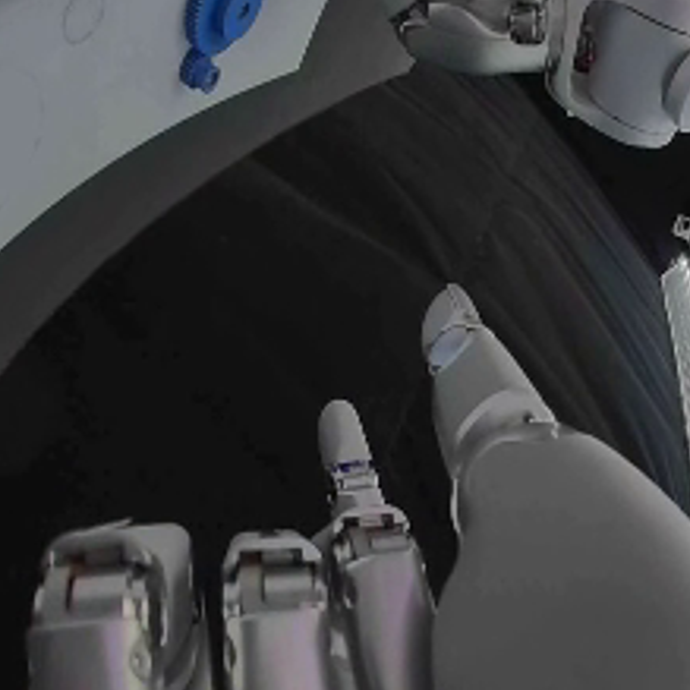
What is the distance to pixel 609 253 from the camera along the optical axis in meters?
2.116

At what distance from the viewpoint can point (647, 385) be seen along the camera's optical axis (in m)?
1.571

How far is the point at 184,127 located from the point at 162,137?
0.023m

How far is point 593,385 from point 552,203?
0.926 m

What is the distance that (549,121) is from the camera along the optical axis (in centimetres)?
256.3

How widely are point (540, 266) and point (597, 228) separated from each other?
3.532ft

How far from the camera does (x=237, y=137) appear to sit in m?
0.413

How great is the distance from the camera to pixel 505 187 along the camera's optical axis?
64.09 inches

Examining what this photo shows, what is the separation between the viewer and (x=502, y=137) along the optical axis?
76.51 inches

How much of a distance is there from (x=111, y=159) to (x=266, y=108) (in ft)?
0.674

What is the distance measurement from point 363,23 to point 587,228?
202.0 centimetres

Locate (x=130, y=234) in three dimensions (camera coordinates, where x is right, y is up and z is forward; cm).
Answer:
(-17.3, 7.7, 33.6)

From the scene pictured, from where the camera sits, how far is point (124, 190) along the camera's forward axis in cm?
29.9

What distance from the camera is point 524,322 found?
1206 mm

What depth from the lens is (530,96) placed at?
257.0 cm

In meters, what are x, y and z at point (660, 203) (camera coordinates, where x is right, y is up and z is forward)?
(2.012, 0.903, 2.347)

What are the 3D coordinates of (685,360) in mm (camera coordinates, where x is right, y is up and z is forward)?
(1852, 38, 1875)
